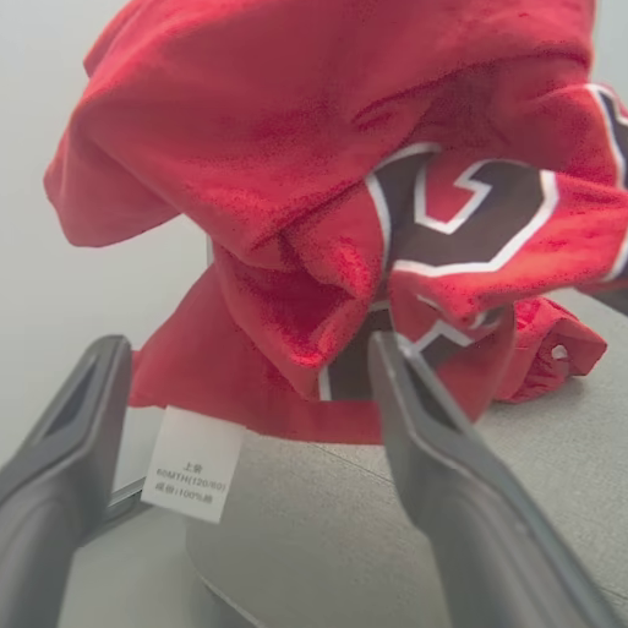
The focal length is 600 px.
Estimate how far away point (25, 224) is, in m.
0.69
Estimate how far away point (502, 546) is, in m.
0.06
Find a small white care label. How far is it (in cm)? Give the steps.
Pixel: (194, 463)
Edge pixels: (181, 514), (208, 417)
Apparent size = sqrt((208 - 181)**2 + (514 - 417)**2) = 101 px
Actual size ~ 2.7 cm
Depth = focal length * actual size / apparent size = 600 * 2.7 / 101 = 16.0 cm
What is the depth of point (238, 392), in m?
0.17
